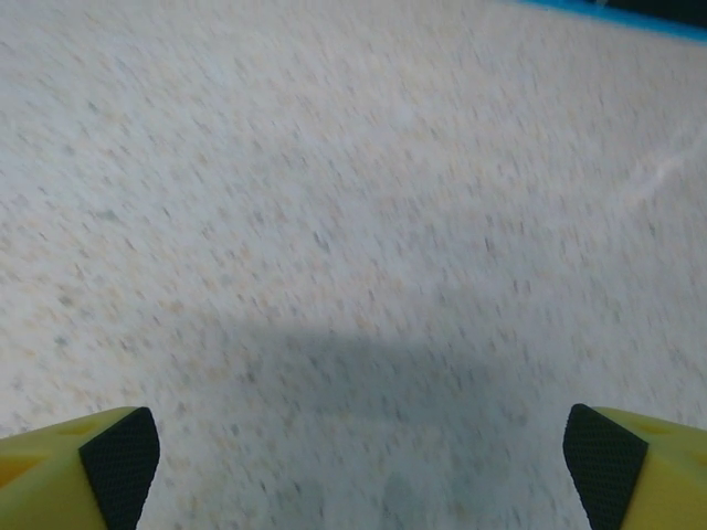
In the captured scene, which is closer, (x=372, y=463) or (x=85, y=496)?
(x=85, y=496)

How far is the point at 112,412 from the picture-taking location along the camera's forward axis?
0.087 meters

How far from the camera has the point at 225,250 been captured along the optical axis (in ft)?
0.649

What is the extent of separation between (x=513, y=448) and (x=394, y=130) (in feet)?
0.589

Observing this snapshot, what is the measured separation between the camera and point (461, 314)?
200 mm

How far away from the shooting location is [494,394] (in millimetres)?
182

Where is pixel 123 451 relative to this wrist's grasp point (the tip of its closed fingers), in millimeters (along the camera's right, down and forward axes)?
(-45, 0, -12)

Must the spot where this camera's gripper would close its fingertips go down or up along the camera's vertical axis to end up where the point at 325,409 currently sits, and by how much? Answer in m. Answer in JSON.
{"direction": "down", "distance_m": 0.020}

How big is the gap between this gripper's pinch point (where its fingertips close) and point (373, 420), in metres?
0.080

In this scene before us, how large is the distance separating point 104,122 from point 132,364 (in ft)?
0.449

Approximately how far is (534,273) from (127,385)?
19.0 cm

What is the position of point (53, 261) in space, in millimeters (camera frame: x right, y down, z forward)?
(-128, -4, 182)

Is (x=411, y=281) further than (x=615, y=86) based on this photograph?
No

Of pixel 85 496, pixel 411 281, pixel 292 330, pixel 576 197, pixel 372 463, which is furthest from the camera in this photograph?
pixel 576 197

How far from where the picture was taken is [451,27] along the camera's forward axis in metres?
0.324

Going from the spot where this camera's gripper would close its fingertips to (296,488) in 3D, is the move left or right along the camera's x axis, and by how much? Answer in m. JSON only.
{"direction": "left", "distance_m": 0.022}

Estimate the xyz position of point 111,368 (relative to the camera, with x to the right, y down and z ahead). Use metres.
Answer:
(-0.093, 0.038, 0.164)

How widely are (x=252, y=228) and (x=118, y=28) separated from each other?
0.173 meters

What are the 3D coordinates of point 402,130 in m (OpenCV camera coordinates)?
(0.028, -0.082, 0.256)

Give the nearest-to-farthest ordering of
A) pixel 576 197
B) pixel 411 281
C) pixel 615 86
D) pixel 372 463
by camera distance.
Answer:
pixel 372 463 → pixel 411 281 → pixel 576 197 → pixel 615 86

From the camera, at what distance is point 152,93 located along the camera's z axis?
24.1 centimetres

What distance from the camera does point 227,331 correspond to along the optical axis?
0.585 feet

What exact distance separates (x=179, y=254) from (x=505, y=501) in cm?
16.8

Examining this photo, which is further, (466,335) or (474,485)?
(466,335)

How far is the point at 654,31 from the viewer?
37.0 centimetres

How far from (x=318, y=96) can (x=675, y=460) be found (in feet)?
0.810

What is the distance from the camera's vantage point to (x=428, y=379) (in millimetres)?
181
